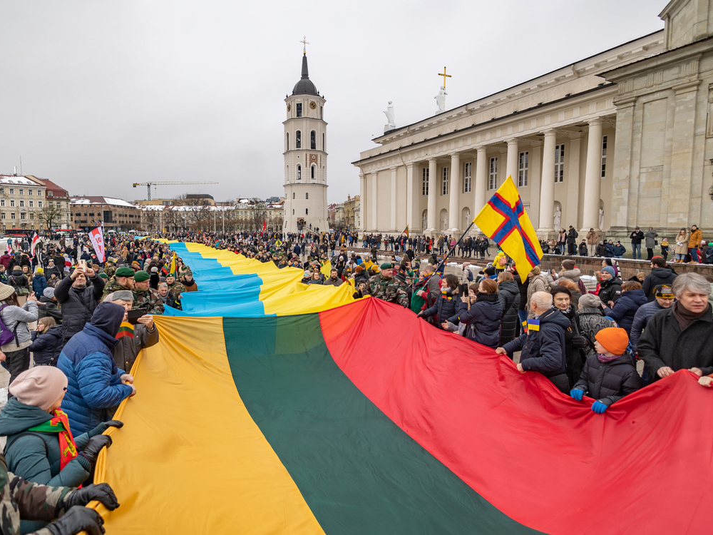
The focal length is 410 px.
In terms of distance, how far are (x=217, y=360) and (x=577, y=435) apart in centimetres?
414

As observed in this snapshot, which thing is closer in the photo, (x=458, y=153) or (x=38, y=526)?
(x=38, y=526)

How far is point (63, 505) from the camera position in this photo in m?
1.95

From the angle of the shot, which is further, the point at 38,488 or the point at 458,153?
the point at 458,153

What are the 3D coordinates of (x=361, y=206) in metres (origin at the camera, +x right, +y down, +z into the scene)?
(0.47, -8.08, 53.98)

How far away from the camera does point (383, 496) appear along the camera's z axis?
3.40 meters

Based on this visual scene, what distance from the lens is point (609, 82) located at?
86.0 feet

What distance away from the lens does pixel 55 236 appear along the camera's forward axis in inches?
2400

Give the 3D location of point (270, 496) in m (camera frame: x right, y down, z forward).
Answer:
(-0.68, 1.78, 3.12)

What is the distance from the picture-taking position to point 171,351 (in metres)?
4.87

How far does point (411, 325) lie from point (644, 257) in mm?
20389

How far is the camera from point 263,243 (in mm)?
34237

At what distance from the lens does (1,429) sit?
79.8 inches

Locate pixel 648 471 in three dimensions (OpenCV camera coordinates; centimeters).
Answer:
(214, 150, 316)

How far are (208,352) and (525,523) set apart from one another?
13.2 feet

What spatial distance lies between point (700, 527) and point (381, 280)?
7.03 meters

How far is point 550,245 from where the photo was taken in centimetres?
2788

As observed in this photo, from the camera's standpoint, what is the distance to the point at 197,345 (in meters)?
5.31

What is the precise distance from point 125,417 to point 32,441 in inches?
43.4

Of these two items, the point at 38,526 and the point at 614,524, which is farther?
the point at 614,524

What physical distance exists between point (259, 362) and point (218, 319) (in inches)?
33.9

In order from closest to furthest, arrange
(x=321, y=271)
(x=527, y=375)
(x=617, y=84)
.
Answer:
(x=527, y=375), (x=321, y=271), (x=617, y=84)

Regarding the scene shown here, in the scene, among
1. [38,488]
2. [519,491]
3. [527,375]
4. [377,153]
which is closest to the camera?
[38,488]
